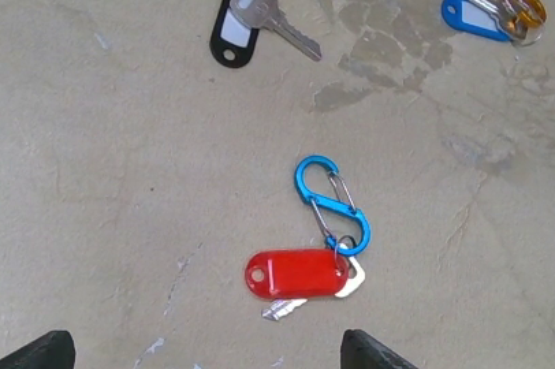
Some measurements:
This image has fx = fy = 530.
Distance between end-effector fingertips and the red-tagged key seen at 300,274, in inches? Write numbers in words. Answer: Four inches.
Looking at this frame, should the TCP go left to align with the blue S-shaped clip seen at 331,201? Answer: No.
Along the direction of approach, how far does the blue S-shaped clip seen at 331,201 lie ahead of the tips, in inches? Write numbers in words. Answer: Four inches.
